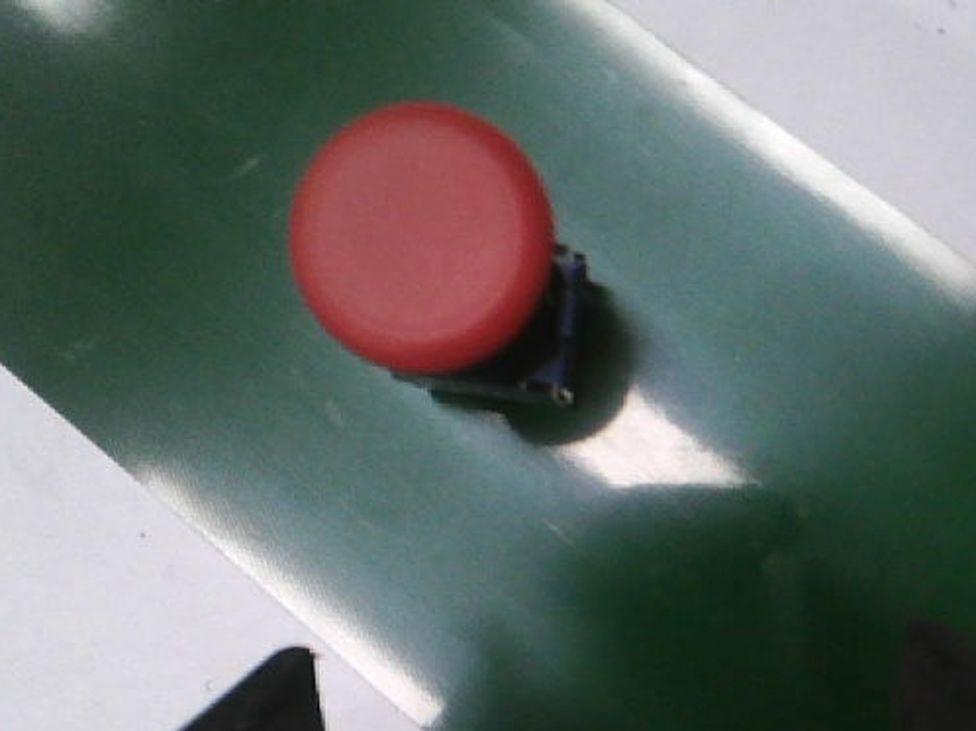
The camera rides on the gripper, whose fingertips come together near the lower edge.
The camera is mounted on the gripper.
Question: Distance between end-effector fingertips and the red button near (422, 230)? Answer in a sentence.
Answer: The distance from the fingertips to the red button near (422, 230) is 0.06 meters.

